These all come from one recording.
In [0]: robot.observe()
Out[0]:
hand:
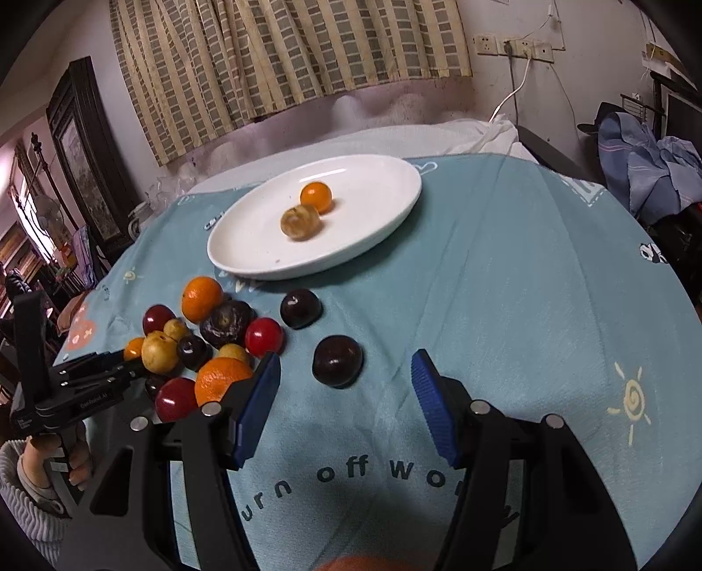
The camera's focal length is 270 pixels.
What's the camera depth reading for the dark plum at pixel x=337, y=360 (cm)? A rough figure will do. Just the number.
15
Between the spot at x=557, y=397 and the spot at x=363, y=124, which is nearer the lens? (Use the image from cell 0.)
spot at x=557, y=397
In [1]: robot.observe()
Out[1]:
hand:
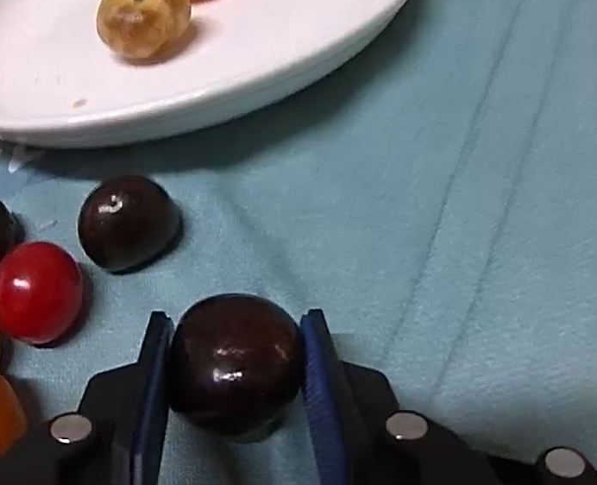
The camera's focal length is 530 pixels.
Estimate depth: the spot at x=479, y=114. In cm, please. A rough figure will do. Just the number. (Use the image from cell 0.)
79
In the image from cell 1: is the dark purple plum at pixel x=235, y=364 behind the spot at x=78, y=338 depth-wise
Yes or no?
no
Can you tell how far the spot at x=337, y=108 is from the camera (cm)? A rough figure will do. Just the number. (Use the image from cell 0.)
89
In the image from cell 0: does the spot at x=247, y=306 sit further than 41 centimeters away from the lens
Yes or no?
no
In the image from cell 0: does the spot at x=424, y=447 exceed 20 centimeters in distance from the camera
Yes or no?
no
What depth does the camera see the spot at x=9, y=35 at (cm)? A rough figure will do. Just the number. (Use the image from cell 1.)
25
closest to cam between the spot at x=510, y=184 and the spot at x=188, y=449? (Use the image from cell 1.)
spot at x=188, y=449
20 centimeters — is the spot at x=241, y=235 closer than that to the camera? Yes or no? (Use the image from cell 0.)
no
